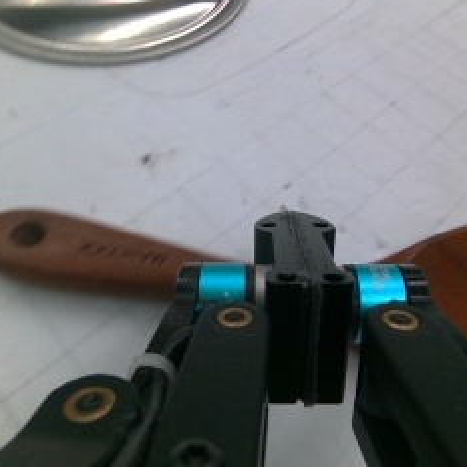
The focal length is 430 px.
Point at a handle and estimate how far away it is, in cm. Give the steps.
Pixel: (50, 249)
Opposite edges: (88, 289), (101, 225)
Span in pixels = sqrt((101 - 88)**2 + (289 - 225)**2) = 65 px
True span ~ 2.0 cm
Depth = focal length * true span / span in pixels = 430 * 2.0 / 65 = 13.2 cm
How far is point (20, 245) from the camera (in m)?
0.127
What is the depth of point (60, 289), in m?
0.132
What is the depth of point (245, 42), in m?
0.201
